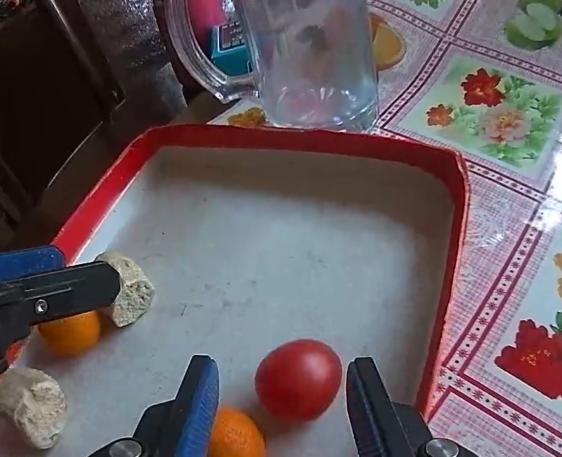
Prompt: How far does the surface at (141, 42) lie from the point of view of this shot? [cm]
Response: About 61.3 centimeters from the camera.

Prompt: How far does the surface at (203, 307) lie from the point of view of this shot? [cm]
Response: About 20.9 centimeters from the camera.

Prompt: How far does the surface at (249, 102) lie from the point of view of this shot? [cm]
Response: About 33.9 centimeters from the camera.

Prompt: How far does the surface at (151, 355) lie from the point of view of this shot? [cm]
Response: About 19.6 centimeters from the camera.

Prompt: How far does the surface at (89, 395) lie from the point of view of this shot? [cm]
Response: About 18.7 centimeters from the camera.

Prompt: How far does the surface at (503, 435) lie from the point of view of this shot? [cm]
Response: About 14.0 centimeters from the camera.

